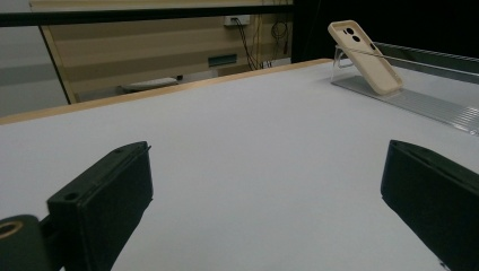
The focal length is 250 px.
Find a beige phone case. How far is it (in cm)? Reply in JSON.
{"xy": [367, 57], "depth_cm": 46.4}
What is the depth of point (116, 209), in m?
0.070
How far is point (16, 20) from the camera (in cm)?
80.0
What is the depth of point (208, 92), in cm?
45.1
